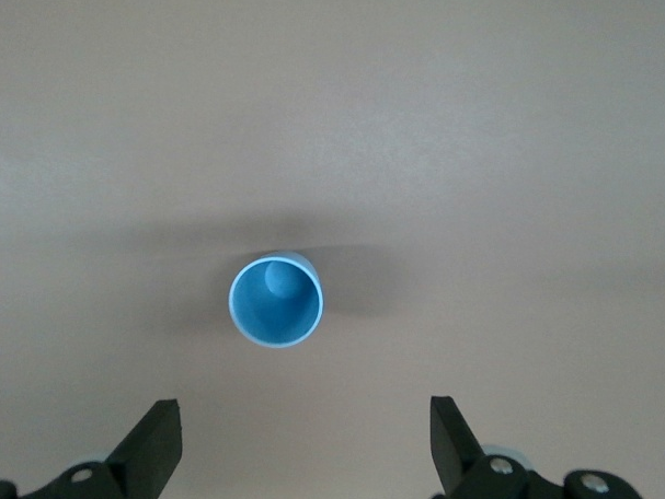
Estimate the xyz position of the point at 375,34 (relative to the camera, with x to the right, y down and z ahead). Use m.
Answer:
(0.042, -0.213, 0.419)

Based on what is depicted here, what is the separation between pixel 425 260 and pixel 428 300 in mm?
44

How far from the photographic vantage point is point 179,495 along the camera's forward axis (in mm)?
500

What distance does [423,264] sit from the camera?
1.496ft

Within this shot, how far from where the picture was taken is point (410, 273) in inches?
18.02

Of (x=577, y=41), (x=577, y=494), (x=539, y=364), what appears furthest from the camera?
(x=539, y=364)

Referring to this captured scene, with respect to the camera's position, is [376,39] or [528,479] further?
[376,39]

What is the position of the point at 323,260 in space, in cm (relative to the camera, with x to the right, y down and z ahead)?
(-0.9, 1.2, 45.6)

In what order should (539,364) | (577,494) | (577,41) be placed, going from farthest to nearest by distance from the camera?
(539,364)
(577,41)
(577,494)

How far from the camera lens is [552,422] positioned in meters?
0.484

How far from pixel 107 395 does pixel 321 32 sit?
1.506 feet

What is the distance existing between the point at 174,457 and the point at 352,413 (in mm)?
366

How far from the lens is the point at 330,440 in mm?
489

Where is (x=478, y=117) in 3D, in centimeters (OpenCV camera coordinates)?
(14.9, -13.5, 43.1)

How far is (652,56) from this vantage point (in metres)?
0.421

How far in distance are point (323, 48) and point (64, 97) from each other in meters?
0.269

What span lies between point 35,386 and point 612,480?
0.565 metres

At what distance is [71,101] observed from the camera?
1.409 ft

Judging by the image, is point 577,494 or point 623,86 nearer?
point 577,494

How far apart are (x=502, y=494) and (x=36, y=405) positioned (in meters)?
0.556

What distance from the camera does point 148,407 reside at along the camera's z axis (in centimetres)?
48.3

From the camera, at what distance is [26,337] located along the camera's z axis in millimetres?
469
